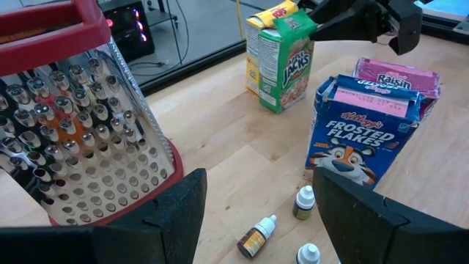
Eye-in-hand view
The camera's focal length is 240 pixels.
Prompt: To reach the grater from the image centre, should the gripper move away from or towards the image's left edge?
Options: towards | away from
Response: towards

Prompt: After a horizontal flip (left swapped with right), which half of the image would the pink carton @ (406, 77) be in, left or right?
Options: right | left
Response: left

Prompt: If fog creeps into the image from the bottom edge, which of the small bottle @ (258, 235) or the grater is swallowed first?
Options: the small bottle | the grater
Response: the small bottle

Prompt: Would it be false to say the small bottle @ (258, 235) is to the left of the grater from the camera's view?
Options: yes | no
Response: yes

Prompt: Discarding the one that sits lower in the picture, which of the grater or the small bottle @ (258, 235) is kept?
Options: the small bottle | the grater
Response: the grater

